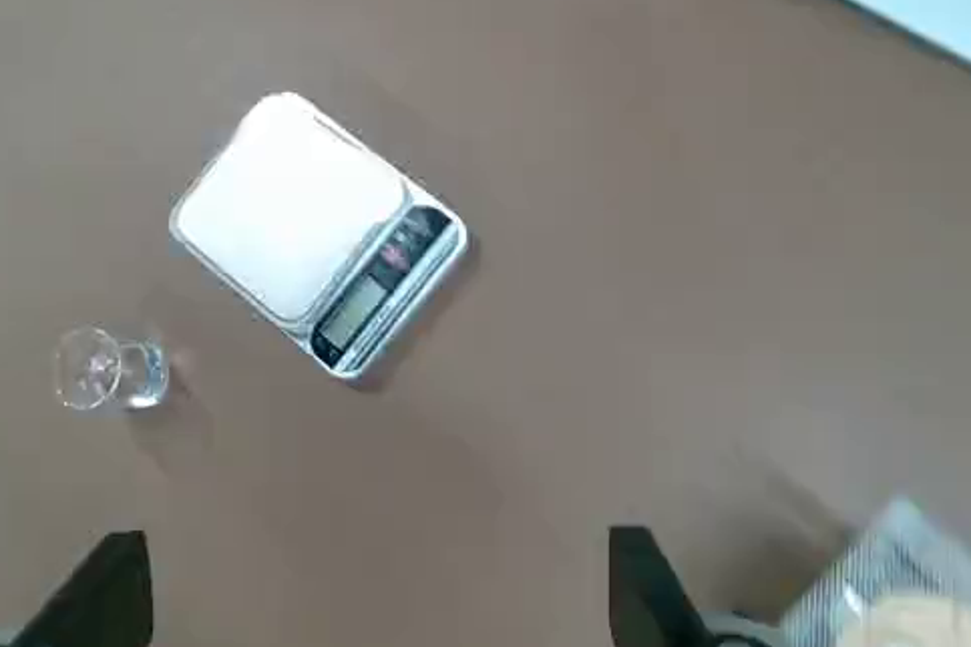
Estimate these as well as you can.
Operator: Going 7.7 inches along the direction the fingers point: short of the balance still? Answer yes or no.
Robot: Yes
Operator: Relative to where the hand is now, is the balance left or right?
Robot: Left
